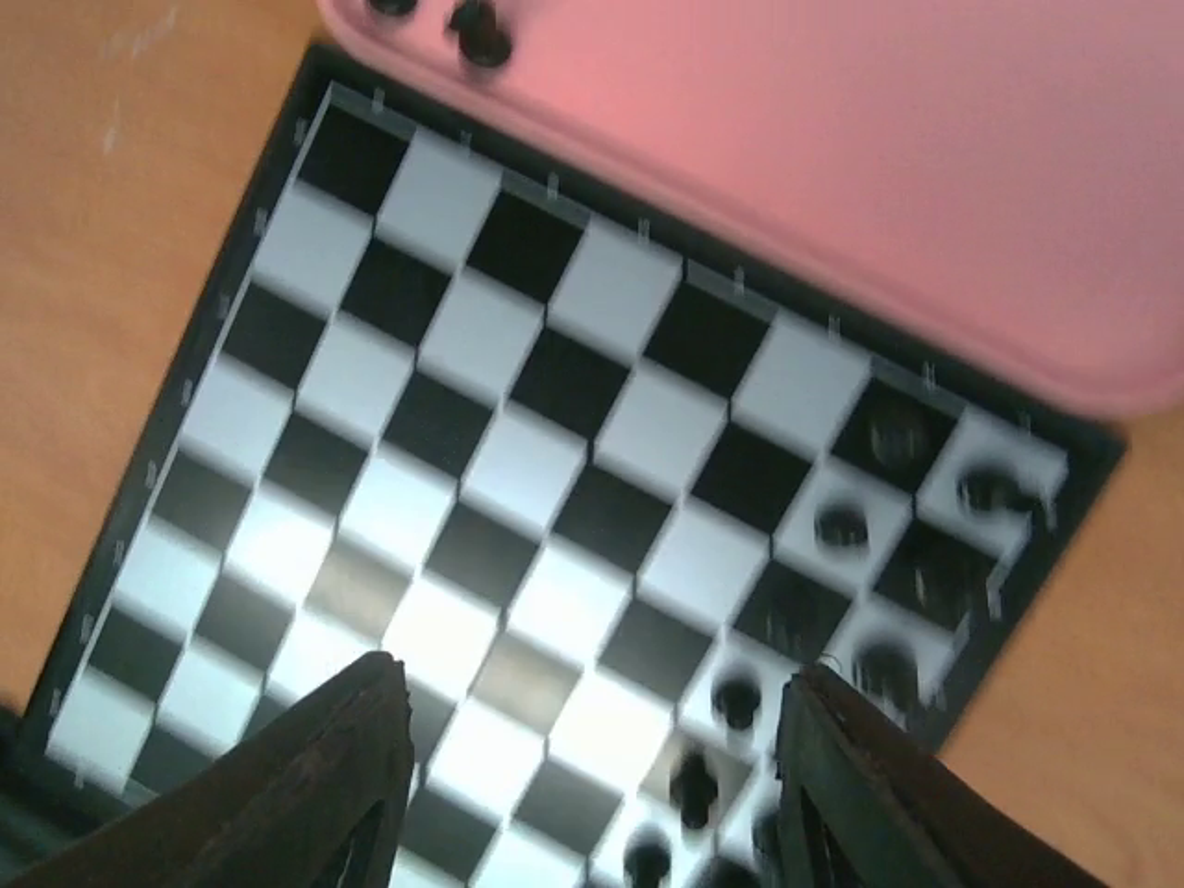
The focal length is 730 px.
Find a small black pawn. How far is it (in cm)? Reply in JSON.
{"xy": [692, 785], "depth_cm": 23.2}
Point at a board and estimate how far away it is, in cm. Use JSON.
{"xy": [504, 430], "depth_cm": 23.3}
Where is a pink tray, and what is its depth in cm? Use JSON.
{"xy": [964, 165], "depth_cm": 22.3}
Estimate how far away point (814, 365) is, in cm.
22.1
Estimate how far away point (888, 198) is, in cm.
22.6
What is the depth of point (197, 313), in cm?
24.3
